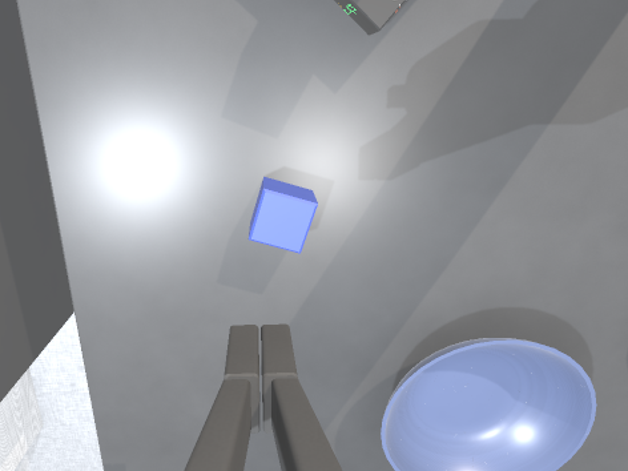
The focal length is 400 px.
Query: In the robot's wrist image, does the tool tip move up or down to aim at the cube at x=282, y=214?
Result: Move the hand up.
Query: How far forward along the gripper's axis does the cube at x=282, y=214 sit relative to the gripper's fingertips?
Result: 12 centimetres in the pointing direction.
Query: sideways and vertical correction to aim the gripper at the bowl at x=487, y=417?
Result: You'd go 19 centimetres to the right and 16 centimetres down.
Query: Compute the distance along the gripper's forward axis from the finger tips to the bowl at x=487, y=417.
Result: 16 centimetres in the pointing direction.
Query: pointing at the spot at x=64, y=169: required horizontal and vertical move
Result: Go 13 centimetres to the left and 4 centimetres up.
